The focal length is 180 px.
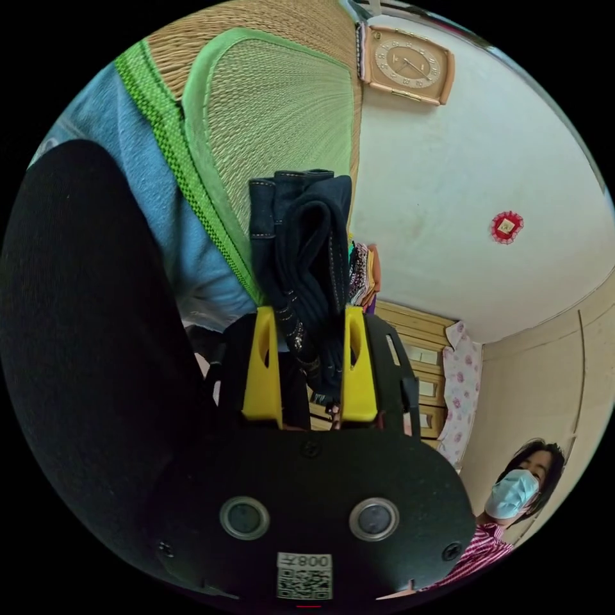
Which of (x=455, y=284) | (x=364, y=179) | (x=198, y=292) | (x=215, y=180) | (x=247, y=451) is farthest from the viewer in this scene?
(x=455, y=284)

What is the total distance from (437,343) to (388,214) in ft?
4.78

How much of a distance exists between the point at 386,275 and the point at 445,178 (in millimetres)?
924

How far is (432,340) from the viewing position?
5.447 ft

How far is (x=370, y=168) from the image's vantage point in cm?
72.3

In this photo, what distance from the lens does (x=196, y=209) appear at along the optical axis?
3.28 inches

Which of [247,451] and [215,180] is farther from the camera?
[215,180]

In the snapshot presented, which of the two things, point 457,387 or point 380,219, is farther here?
point 457,387

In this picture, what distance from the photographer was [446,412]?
136.0cm

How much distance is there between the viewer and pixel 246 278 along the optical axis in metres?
0.17

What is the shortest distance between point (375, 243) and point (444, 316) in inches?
50.09

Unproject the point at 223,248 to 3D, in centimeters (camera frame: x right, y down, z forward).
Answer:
(-6.6, -4.9, 12.1)

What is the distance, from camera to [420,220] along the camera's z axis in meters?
0.89

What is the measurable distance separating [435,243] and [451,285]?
0.51 meters

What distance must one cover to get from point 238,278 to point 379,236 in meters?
1.21

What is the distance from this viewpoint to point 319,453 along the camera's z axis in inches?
1.79

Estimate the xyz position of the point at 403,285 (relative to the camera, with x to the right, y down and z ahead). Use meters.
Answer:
(0.841, -0.258, 1.492)

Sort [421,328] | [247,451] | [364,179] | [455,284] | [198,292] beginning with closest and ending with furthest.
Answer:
[247,451] → [198,292] → [364,179] → [455,284] → [421,328]

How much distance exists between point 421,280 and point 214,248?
63.82 inches

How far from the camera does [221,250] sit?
0.12 m

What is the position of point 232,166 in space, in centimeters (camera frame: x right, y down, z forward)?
(-5.6, -10.5, 9.5)

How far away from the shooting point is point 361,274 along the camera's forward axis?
112.1 cm

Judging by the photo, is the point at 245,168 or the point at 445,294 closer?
the point at 245,168
